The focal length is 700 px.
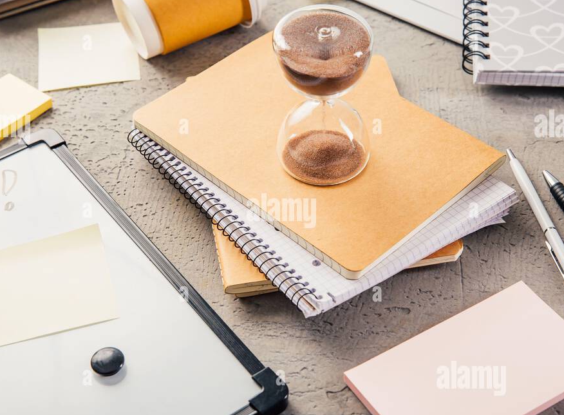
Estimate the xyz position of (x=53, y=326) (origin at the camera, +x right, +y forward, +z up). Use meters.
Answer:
(-0.21, 0.64, -0.11)

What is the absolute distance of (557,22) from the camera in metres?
0.89

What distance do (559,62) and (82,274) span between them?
1.98 feet

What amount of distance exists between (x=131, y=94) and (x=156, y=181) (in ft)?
0.53

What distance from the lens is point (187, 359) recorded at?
0.61 meters

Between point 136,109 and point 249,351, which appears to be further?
point 136,109

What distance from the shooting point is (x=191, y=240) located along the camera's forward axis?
0.73 meters

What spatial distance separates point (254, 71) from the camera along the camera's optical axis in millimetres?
847

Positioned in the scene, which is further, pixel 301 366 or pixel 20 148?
pixel 20 148

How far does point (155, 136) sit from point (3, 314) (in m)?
0.25

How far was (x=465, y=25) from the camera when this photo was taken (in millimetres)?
913

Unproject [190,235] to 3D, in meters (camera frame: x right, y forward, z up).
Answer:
(-0.10, 0.73, -0.03)

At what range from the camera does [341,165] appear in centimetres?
72

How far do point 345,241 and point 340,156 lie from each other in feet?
0.37

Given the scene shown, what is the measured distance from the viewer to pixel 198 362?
607 millimetres

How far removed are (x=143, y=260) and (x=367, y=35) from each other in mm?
305

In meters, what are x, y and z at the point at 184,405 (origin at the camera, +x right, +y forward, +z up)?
(-0.08, 0.58, -0.17)

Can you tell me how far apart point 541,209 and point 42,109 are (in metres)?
0.60

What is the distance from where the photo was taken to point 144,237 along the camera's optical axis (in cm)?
70

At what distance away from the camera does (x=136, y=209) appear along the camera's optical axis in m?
0.76

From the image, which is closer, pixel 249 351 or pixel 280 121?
pixel 249 351
